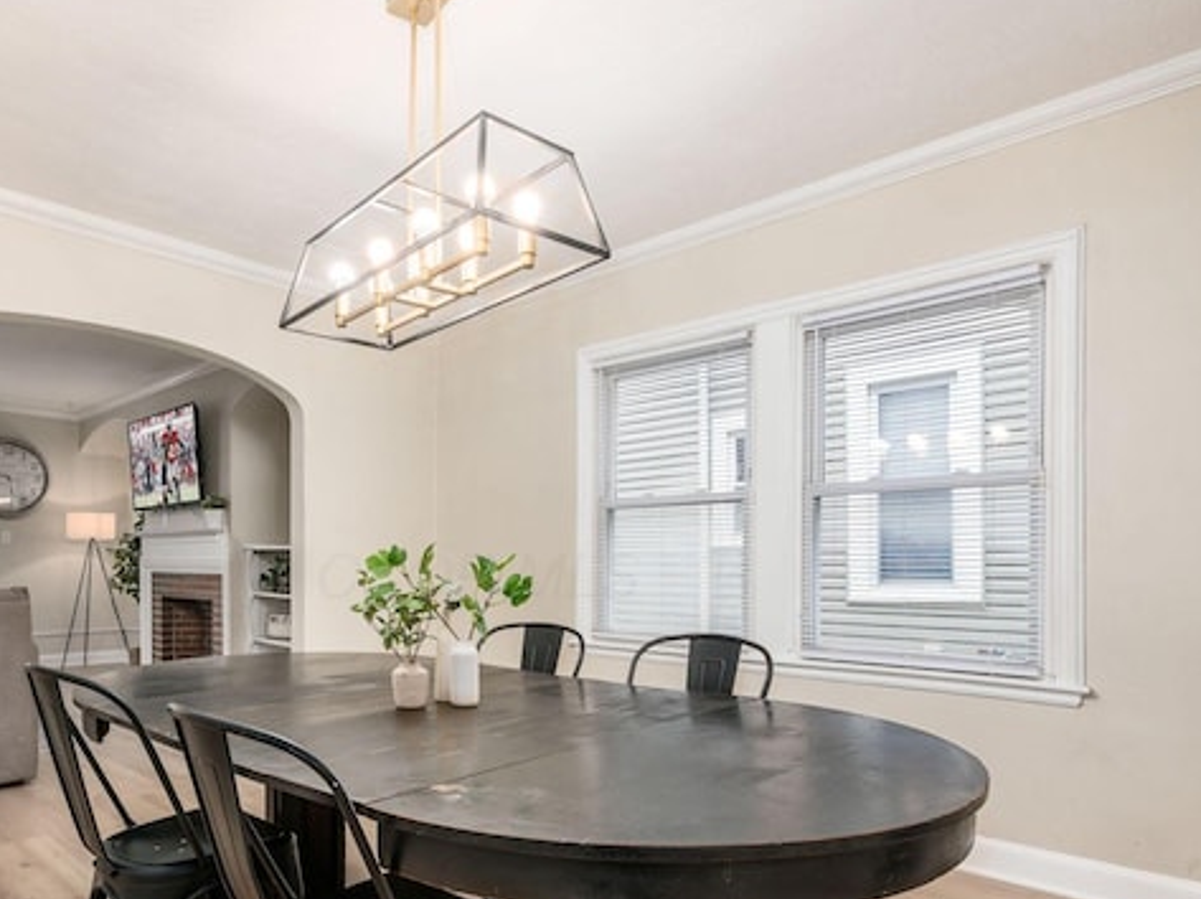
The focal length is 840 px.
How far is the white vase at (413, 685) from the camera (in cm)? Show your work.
Edge pixels: (411, 659), (411, 710)
Real size ≈ 12.1 cm
Apparent size = 710 - 659 = 51 px
Depth = focal length * real size / apparent size = 840 * 12.1 / 51 = 199.3 cm
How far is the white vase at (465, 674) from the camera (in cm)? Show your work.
Edge pixels: (463, 640), (463, 708)
Real size ≈ 16.7 cm
Apparent size = 708 - 640 = 68 px
Depth = focal length * real size / apparent size = 840 * 16.7 / 68 = 206.3 cm
